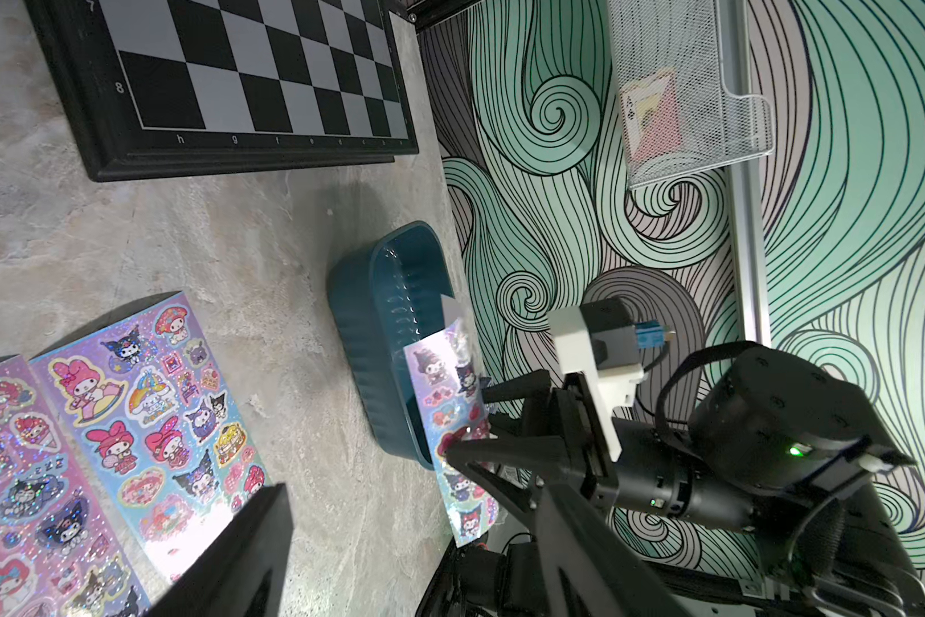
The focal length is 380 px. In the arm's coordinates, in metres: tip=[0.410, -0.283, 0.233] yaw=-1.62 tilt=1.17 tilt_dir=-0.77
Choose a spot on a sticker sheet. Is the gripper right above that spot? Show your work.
Sticker sheet: pixel (135, 383)
Where the gripper would land: (76, 447)
Gap right in the image ≈ 0.021 m
Gap up in the image ≈ 0.034 m
Image right, in the arm's axes = (cos(yaw), sin(yaw)) = (cos(-1.62), sin(-1.62)) = (-0.049, -0.999)
Image up, in the arm's axes = (-sin(yaw), cos(yaw)) = (0.999, -0.049)
Move = gap right × image right + gap up × image up = 0.021 × (-0.049, -0.999) + 0.034 × (0.999, -0.049) = (0.033, -0.023) m
Target = tip + move = (0.410, -0.283) + (0.033, -0.023) = (0.443, -0.306) m
Length of the move = √(0.033² + (-0.023)²) = 0.040 m
Lined up (within 0.02 m)? 0.040 ≥ 0.02, so no
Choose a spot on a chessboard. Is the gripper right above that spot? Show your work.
Chessboard: pixel (223, 60)
Where the gripper would land: (76, 447)
Gap right in the image ≈ 0.020 m
Gap up in the image ≈ 0.242 m
Image right, in the arm's axes = (cos(yaw), sin(yaw)) = (cos(-1.62), sin(-1.62)) = (-0.049, -0.999)
Image up, in the arm's axes = (-sin(yaw), cos(yaw)) = (0.999, -0.049)
Move = gap right × image right + gap up × image up = 0.020 × (-0.049, -0.999) + 0.242 × (0.999, -0.049) = (0.241, -0.032) m
Target = tip + move = (0.410, -0.283) + (0.241, -0.032) = (0.651, -0.315) m
Length of the move = √(0.241² + (-0.032)²) = 0.243 m
Lined up (within 0.02 m)? 0.243 ≥ 0.02, so no
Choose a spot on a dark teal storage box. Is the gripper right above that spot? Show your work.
Dark teal storage box: pixel (390, 283)
Where the gripper would land: (76, 447)
Gap right in the image ≈ 0.275 m
Gap up in the image ≈ 0.155 m
Image right, in the arm's axes = (cos(yaw), sin(yaw)) = (cos(-1.62), sin(-1.62)) = (-0.049, -0.999)
Image up, in the arm's axes = (-sin(yaw), cos(yaw)) = (0.999, -0.049)
Move = gap right × image right + gap up × image up = 0.275 × (-0.049, -0.999) + 0.155 × (0.999, -0.049) = (0.141, -0.282) m
Target = tip + move = (0.410, -0.283) + (0.141, -0.282) = (0.551, -0.565) m
Length of the move = √(0.141² + (-0.282)²) = 0.315 m
Lined up (within 0.02 m)? 0.315 ≥ 0.02, so no
